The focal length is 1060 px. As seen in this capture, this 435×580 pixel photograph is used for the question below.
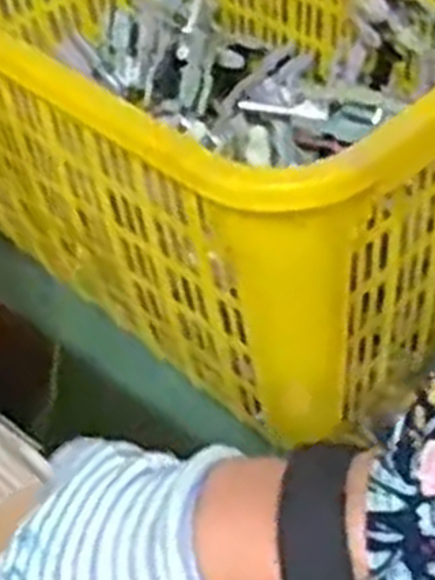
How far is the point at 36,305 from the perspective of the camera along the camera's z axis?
4.608 feet

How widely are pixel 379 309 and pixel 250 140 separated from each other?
0.891ft

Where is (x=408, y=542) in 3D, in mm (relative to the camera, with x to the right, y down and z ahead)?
(60, 78, 334)

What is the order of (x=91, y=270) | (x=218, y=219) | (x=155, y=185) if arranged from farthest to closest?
1. (x=91, y=270)
2. (x=155, y=185)
3. (x=218, y=219)

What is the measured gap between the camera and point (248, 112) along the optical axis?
1295mm

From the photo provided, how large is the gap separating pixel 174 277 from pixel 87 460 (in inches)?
22.70

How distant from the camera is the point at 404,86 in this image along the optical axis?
4.504 ft

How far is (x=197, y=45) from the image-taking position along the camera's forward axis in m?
1.448

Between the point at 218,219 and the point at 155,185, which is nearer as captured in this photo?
the point at 218,219

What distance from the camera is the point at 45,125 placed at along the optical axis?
1017mm

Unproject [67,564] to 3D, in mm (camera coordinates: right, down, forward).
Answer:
(-55, 100, 401)

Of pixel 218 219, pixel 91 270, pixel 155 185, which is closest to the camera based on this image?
pixel 218 219

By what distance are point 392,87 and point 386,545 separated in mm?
1114

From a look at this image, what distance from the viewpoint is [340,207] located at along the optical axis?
0.804 meters

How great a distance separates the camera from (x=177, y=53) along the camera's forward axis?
4.727 ft

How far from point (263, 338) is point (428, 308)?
0.230m

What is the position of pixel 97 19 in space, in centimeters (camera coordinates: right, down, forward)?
(-18.0, -40.4, 157.5)

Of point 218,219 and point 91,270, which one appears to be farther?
point 91,270

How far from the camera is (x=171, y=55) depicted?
143.9 centimetres

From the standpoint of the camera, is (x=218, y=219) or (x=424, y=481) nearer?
(x=424, y=481)

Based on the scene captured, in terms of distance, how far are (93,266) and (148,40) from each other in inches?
20.03

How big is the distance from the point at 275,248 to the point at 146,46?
768 mm

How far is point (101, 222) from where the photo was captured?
104.4 centimetres
